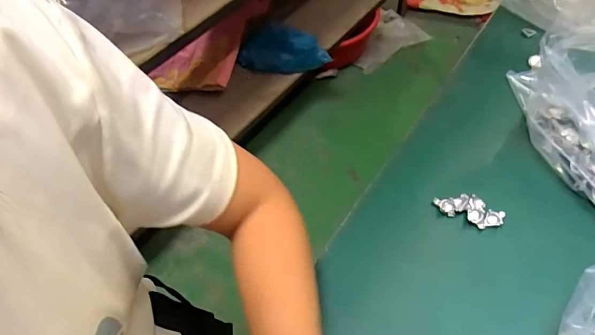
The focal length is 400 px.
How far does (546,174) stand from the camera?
453mm

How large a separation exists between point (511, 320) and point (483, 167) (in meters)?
0.17

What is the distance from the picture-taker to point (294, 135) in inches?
58.54

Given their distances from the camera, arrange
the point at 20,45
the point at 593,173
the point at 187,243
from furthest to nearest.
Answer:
the point at 187,243, the point at 593,173, the point at 20,45

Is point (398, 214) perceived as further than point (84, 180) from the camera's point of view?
Yes

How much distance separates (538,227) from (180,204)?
361mm

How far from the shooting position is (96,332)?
234 millimetres

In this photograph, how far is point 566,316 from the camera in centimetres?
32.7

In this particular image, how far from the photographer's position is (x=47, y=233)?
0.21m

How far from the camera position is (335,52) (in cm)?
130.6

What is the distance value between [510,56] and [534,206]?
22.7 centimetres

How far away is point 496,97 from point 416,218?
0.20 meters

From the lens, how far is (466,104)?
497 mm

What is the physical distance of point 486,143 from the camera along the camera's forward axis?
1.567 ft

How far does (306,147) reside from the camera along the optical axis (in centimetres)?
146.1

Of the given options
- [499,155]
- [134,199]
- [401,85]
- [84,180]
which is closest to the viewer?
[84,180]

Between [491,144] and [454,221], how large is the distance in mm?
123

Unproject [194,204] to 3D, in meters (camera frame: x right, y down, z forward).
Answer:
(-0.074, 0.027, 0.289)

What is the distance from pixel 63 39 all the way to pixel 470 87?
453 mm

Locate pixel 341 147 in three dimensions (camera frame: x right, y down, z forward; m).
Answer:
(0.157, -0.070, 1.439)

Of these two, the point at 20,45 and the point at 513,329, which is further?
the point at 513,329

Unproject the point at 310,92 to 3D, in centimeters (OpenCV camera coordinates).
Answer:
(4.9, -28.1, 151.0)
